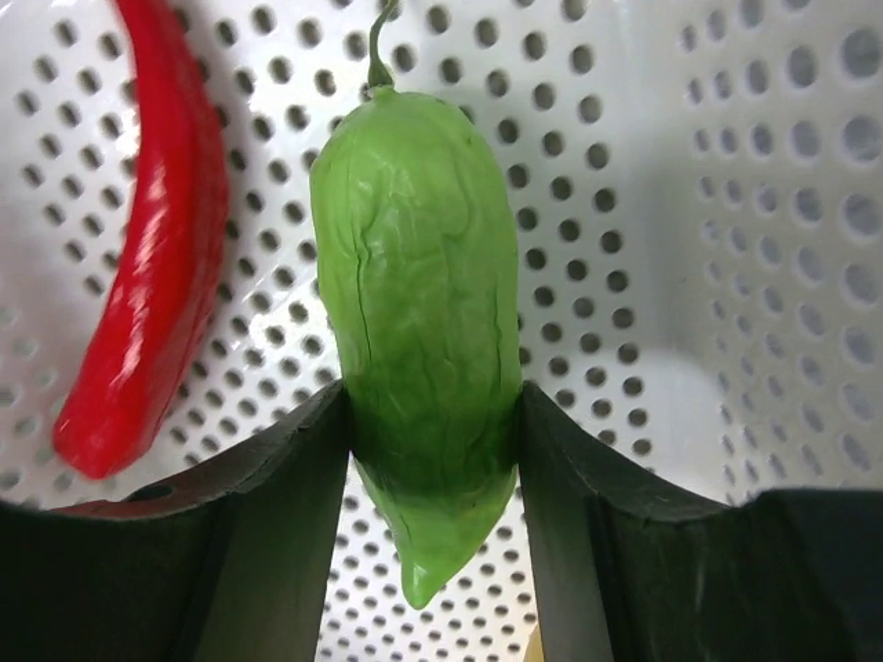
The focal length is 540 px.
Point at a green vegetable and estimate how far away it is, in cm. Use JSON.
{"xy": [411, 214], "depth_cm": 10.5}
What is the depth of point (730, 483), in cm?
16.4
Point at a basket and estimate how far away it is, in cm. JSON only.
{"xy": [687, 148], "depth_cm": 13.1}
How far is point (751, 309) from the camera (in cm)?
12.5
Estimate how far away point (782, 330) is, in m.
0.114
